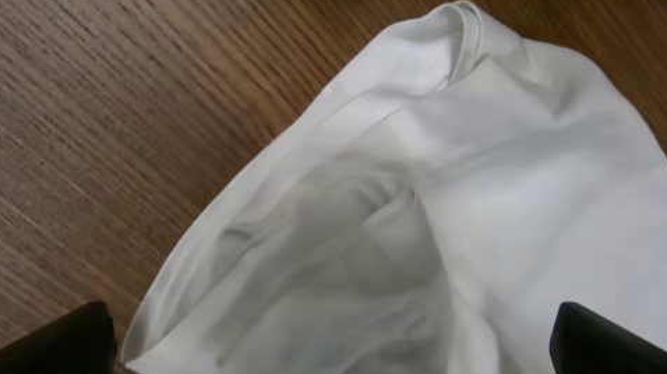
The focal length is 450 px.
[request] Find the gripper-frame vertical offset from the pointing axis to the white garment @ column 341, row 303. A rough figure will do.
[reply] Move 0.03 metres down.
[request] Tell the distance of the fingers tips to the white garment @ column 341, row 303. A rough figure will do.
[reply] It's 0.05 metres.
